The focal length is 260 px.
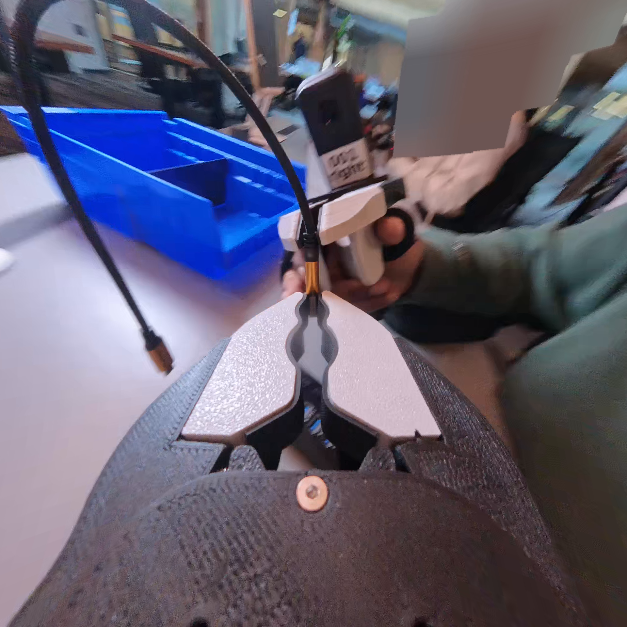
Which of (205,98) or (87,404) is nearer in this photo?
(87,404)

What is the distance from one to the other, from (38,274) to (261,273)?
22.8 centimetres

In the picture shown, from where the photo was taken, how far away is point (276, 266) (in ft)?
1.222

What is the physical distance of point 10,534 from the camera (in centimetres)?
14.1

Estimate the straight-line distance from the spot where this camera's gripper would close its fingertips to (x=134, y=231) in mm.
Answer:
306

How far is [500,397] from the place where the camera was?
0.280m

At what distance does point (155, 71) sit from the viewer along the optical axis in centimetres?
264.1

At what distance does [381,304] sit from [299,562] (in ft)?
0.679

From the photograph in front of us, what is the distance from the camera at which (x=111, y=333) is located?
0.788 ft

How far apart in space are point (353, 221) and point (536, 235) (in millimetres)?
319

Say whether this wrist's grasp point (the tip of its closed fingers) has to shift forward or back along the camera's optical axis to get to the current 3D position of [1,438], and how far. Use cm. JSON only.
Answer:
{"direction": "forward", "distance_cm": 2.5}

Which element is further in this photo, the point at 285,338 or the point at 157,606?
the point at 285,338

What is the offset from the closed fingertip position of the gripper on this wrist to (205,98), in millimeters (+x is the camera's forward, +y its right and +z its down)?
(3063, -1312, -2613)

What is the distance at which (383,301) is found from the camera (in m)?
0.231

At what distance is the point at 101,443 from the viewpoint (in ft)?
0.589

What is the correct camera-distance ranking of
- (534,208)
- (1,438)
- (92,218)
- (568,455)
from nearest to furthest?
(1,438) → (568,455) → (92,218) → (534,208)

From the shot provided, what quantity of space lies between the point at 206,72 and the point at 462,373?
11.710ft

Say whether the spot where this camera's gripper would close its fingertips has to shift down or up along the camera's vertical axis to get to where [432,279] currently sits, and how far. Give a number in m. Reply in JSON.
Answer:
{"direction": "up", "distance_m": 0.027}

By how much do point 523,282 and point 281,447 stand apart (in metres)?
0.361

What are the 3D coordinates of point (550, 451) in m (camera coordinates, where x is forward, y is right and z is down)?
(0.209, 0.189, 0.110)

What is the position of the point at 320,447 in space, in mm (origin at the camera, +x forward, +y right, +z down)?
(191, 5, 98)

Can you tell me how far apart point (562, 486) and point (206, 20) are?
20.014 ft

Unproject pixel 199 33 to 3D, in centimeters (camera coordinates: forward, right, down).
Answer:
(400.2, -173.7, -426.6)

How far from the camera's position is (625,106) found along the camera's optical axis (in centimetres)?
347.6

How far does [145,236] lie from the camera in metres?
0.328

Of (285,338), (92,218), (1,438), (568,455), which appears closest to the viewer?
(285,338)
